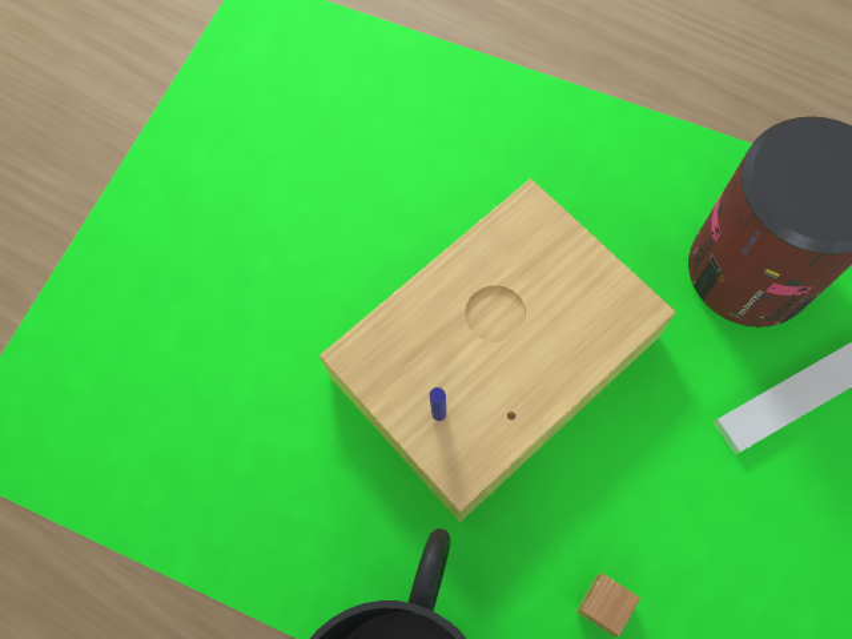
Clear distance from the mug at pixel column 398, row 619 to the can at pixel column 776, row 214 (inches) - 8in
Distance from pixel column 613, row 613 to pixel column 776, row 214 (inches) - 8in
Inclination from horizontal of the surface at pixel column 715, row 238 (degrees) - 90 deg
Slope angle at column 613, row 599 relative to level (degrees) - 0 deg
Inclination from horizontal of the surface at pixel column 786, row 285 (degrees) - 90 deg
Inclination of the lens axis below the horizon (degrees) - 70 deg
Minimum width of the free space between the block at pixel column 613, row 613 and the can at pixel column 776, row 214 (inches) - 6in
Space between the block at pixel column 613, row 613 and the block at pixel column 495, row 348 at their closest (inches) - 3in
